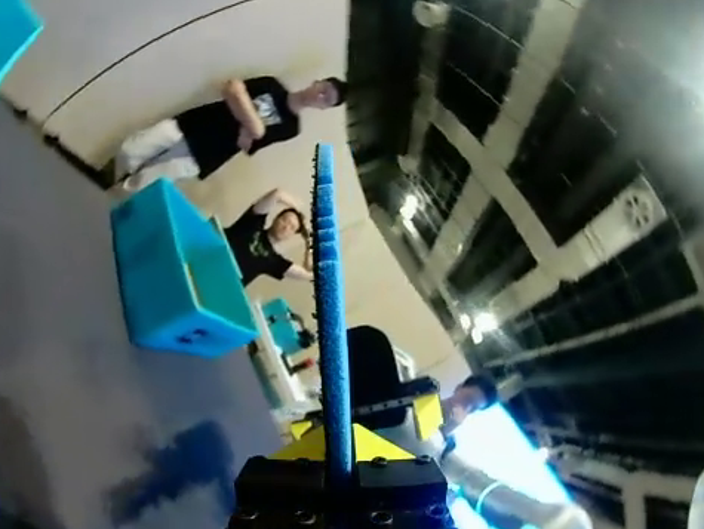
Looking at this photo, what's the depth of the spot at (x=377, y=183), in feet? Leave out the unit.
20.7
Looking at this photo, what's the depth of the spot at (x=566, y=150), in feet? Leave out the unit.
9.4
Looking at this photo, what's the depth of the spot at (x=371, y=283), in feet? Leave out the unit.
9.0
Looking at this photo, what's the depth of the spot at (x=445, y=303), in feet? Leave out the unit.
19.9
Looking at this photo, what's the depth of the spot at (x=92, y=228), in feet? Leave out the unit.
1.4
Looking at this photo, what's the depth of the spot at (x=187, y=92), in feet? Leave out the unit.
4.7
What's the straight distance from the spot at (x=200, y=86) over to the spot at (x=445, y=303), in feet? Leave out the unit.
18.6
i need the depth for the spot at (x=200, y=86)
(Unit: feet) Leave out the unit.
4.8
